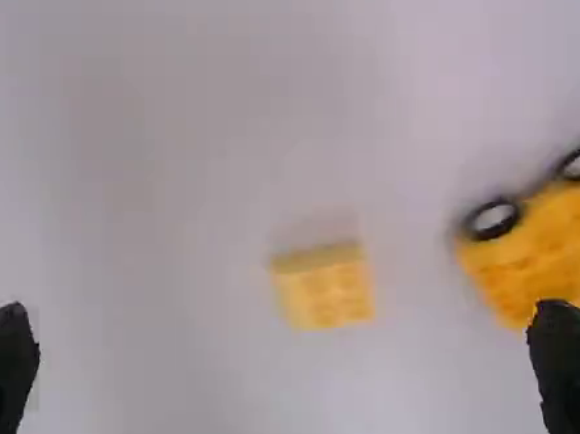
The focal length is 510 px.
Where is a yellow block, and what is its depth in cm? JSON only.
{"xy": [320, 282], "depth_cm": 24.5}
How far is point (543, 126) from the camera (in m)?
0.232
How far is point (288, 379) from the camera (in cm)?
27.7
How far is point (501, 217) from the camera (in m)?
0.234
